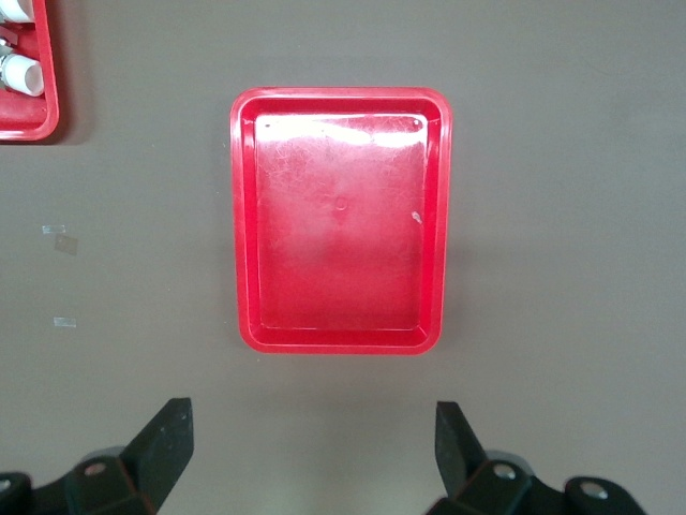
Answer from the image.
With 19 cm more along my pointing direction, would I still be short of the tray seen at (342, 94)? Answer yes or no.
Yes.
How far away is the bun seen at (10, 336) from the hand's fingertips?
Not in frame.
